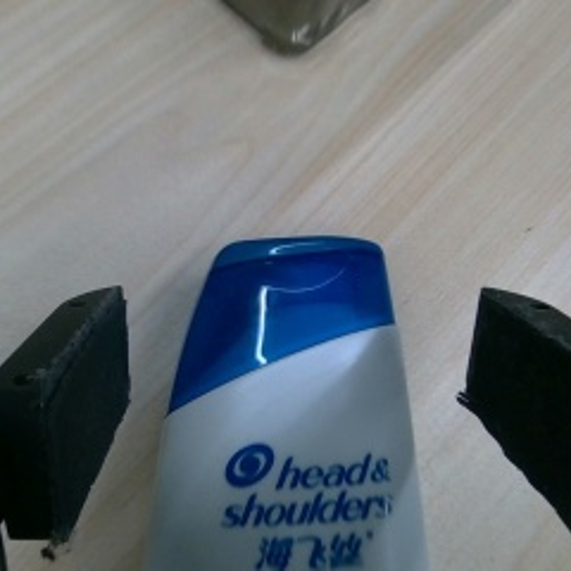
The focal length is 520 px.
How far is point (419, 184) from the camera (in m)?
0.157
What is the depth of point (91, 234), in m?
0.143
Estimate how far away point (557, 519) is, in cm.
13.6
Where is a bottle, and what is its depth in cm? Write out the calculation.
Pixel: (286, 417)
Endpoints: (170, 403), (408, 403)
Span in the image = 408 - 170 = 238 px
Actual span ≈ 5.0 cm
Distance = focal length · actual span / span in the image = 520 · 5.0 / 238 = 10.9 cm
